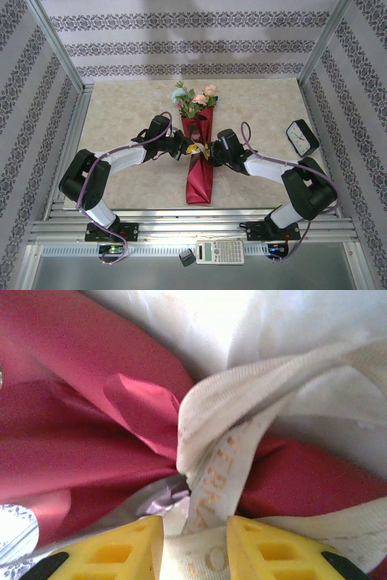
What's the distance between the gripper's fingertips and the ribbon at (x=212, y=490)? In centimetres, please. That's about 1.6 cm.
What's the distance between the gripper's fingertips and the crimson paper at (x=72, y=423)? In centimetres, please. That's about 8.9 cm.
